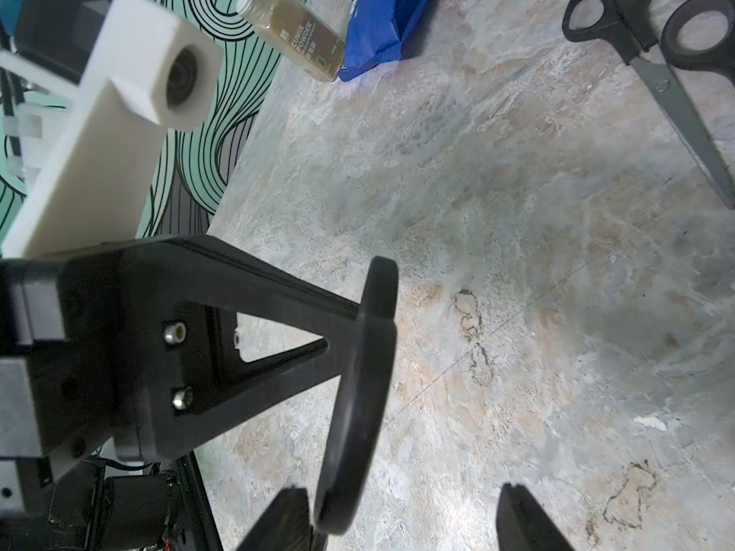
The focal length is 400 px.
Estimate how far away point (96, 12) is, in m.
0.122
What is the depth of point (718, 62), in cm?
17.4
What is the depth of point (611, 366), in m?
0.176
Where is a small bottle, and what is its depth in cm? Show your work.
Location: (283, 20)
Edge pixels: (273, 46), (308, 9)
Size in pixels = sqrt((308 - 273)**2 + (46 - 9)**2) = 51 px
Actual size ~ 4.7 cm
Depth = focal length * actual size / size in pixels = 400 * 4.7 / 51 = 36.9 cm
